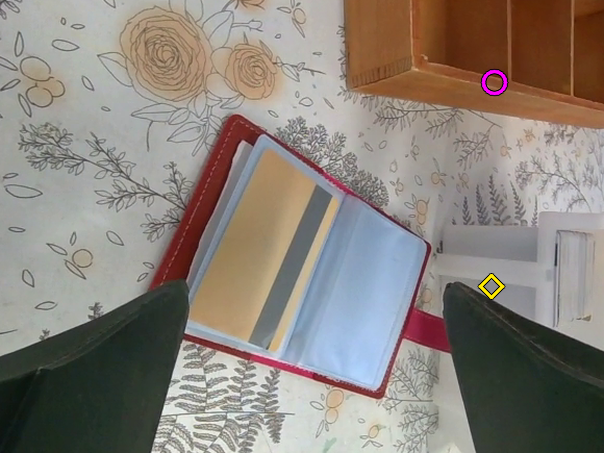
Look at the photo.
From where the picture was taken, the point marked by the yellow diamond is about 263 millimetres away.
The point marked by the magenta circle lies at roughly 252 millimetres from the camera.
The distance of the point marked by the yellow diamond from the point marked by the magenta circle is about 119 millimetres.
